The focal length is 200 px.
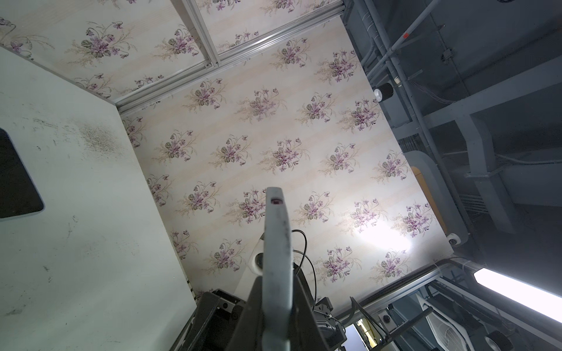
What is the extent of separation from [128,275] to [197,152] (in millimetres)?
440

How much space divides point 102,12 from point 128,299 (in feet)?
2.07

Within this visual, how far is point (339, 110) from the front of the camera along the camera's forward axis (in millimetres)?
817

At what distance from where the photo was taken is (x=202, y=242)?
763mm

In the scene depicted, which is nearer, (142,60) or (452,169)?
(142,60)

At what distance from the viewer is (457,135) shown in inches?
88.00

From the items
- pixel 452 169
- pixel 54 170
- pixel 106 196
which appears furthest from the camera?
pixel 452 169

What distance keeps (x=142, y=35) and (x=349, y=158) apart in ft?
2.61

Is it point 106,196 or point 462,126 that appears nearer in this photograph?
point 106,196

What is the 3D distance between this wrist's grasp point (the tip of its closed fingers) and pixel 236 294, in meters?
0.21

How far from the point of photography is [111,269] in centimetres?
42.5

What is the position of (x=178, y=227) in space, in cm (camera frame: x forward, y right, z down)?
(76.0, -38.1, 19.7)

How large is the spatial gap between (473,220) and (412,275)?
7.645 feet

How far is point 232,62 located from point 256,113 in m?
0.21

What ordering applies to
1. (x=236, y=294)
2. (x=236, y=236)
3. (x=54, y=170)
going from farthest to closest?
(x=236, y=236) → (x=54, y=170) → (x=236, y=294)

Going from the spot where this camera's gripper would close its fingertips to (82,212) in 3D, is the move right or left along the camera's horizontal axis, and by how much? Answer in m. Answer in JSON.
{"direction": "left", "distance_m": 0.408}

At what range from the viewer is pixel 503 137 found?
1.97 meters

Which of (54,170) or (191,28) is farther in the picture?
(191,28)

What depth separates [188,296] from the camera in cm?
63.8

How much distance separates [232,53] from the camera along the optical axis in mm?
768

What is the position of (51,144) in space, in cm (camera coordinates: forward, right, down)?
(41.3, -47.2, -5.6)

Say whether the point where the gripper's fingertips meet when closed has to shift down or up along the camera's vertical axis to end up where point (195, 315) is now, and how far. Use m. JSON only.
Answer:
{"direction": "down", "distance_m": 0.085}

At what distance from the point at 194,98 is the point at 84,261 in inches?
23.59

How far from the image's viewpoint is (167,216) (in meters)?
0.76

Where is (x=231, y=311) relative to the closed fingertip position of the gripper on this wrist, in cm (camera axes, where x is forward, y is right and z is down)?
(14.0, -5.3, 10.2)

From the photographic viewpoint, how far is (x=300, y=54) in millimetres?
815

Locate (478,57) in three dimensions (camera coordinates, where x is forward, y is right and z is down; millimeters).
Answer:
(2130, 2175, -1168)
